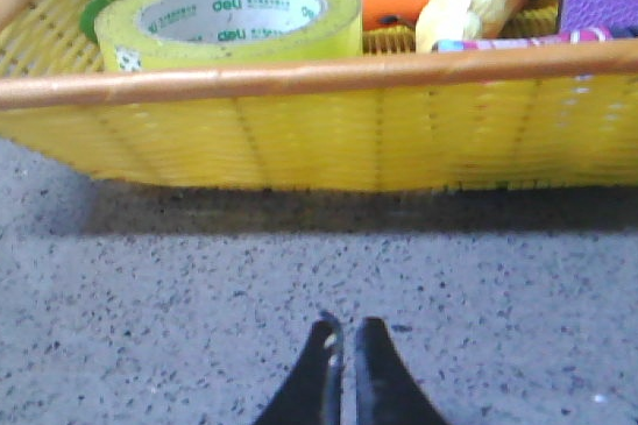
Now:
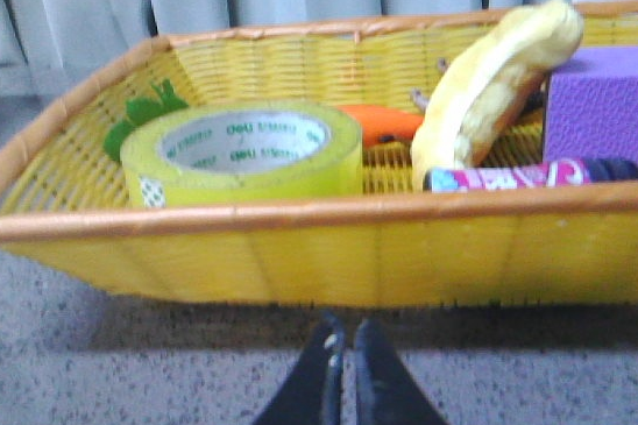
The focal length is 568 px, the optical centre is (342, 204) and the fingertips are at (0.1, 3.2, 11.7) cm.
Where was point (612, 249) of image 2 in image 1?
[636, 121]
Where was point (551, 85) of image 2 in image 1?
out of view
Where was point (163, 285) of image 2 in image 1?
[148, 167]
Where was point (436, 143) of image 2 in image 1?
[443, 21]
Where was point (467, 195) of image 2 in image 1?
[481, 54]
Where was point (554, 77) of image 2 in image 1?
out of view
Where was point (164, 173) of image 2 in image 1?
[142, 44]
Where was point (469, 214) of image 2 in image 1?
[483, 78]
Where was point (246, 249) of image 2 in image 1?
[234, 124]
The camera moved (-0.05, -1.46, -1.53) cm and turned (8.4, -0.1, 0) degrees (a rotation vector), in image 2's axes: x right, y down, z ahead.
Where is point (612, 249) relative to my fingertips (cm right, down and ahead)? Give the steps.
Match in image 1: (636, 121)
Lens distortion: small
With the camera's turn undone = (636, 121) rotated by (-8.4, 0.1, 0) degrees = (634, 205)
Parallax in y = 205 − 249 = -44 px
Pixels from centre = 205 − 204 = 1 px
Depth = (focal length × move down − pixels from centre × move ahead) / parallax = (568 × (-1.46) − 1 × (-1.53)) / (-44) = (-829.28 − (-1.53)) / (-44) = -827.75 / (-44) = 18.8 cm
Right of the camera = (x − centre x) × depth / focal length = (612 − 342) × 18.8 / 568 = 8.9 cm
Down from the camera = (y − centre y) × depth / focal length = (249 − 204) × 18.8 / 568 = 1.5 cm
From the fingertips = (right, down, depth) − fingertips = (8.9, 1.5, 18.8) − (0.1, 3.2, 11.7) = (8.8, -1.7, 7.1) cm
Would closing now pinch that exact spot? no
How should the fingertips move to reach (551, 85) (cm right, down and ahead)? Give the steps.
Match in image 1: out of view, so can't triangulate
Depth by eye ≈ 29.6 cm
Right of the camera = (x − centre x) × depth / focal length = (551 − 342) × 29.6 / 568 = 10.9 cm
Down from the camera = (y − centre y) × depth / focal length = (85 − 204) × 29.6 / 568 = -6.2 cm
From the fingertips = (right, down, depth) − fingertips = (10.9, -6.2, 29.6) − (0.1, 3.2, 11.7) = (10.8, -9.4, 17.9) cm
Would closing now pinch that exact spot? no
